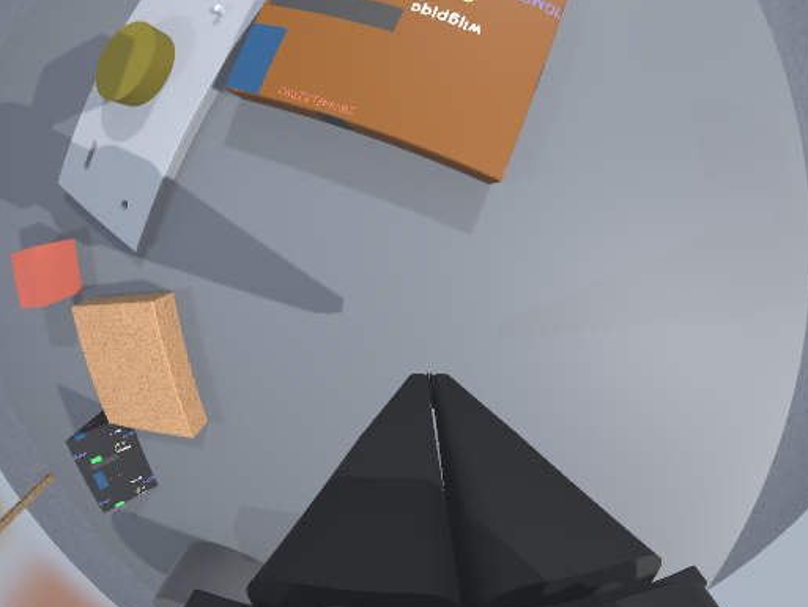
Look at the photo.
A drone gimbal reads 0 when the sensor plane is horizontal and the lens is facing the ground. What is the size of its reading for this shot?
around 16°

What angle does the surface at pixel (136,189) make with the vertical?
around 90°

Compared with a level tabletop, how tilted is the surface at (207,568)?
around 87°

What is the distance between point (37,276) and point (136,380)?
around 10.8cm

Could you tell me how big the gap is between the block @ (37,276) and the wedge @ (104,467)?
around 10.5cm

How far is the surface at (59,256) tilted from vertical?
around 0°

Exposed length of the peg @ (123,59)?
around 2.1cm

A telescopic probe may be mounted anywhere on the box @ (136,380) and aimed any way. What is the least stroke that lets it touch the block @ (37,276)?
around 1.2cm

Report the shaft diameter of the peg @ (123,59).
around 5.2cm

